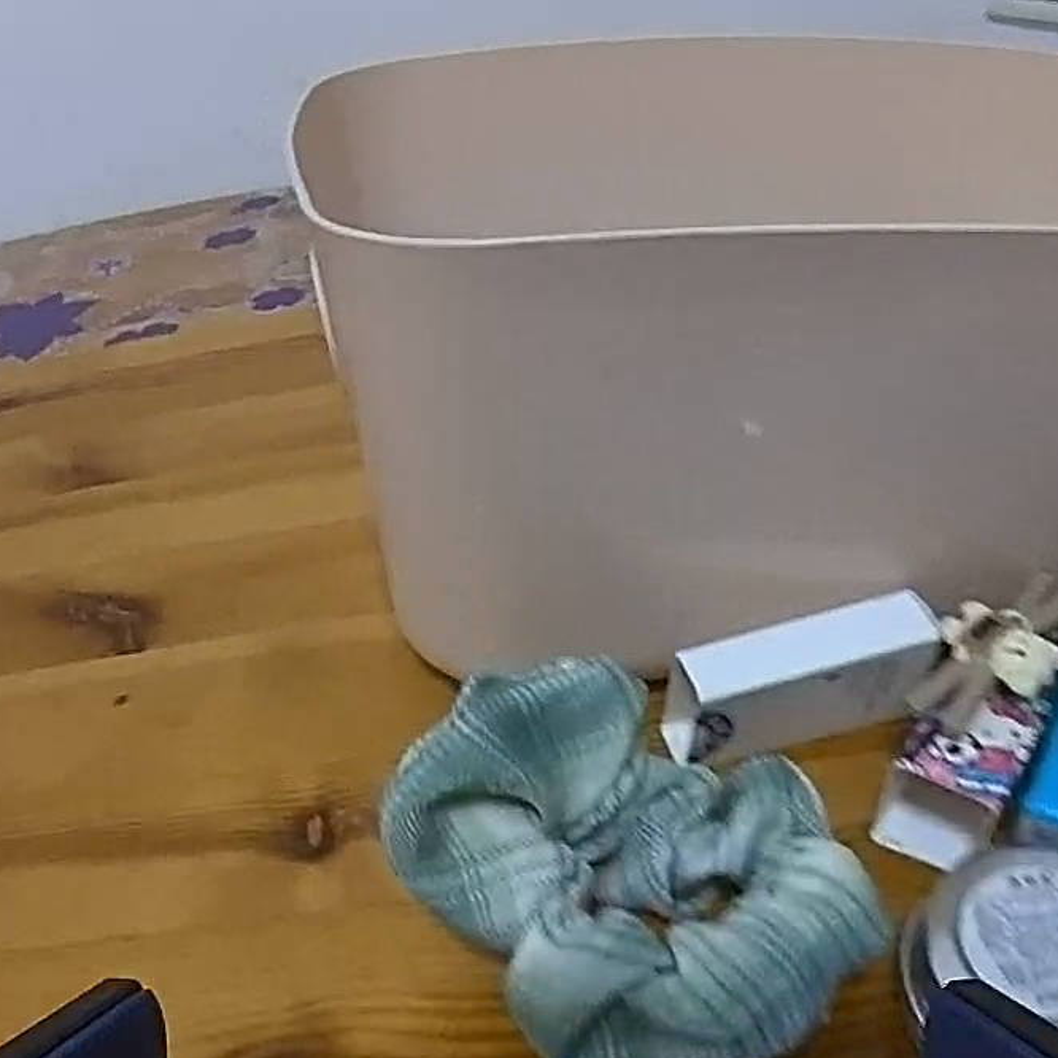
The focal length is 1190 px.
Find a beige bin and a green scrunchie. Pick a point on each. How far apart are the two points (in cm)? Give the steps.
Beige bin: at (702, 339), depth ≈ 21.0 cm
Green scrunchie: at (534, 818), depth ≈ 21.1 cm
Gap in the image plane ≈ 9.3 cm
Depth gap = 21.1 − 21.0 = 0.1 cm
Distance = √(gap in the image plane² + depth gap²) = √(9.3² + 0.1²) = 9.3 cm
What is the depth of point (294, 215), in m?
0.578
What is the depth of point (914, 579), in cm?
26.1
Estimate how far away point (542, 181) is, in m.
0.373
